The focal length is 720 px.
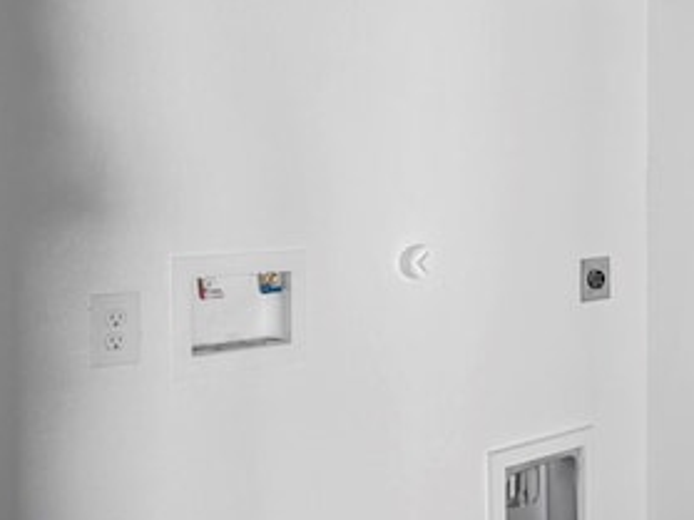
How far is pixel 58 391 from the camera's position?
118 cm

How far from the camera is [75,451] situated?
120 centimetres

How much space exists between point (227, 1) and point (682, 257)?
116cm

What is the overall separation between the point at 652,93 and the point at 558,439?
86cm

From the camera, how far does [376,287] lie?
1.39 metres

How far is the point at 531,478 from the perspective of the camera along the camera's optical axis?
1666 mm

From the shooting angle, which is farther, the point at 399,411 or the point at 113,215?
the point at 399,411

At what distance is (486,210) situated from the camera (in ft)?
4.87

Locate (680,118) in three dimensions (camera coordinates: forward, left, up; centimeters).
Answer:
(160, -79, 34)

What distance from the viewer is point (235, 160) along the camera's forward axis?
1.25m

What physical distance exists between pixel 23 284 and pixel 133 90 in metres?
0.33

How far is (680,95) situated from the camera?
1.59 meters

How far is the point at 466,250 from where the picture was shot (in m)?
1.47

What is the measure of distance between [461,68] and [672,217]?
2.16 feet

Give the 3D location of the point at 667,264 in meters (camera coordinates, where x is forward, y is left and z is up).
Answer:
(1.67, -0.78, -0.01)

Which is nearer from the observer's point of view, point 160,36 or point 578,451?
point 160,36

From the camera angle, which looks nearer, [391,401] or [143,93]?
[143,93]

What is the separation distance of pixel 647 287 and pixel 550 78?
23.2 inches

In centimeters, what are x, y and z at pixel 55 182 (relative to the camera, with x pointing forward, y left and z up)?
(114, 43, 12)

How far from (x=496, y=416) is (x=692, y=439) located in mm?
513

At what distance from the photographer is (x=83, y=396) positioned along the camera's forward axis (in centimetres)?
119
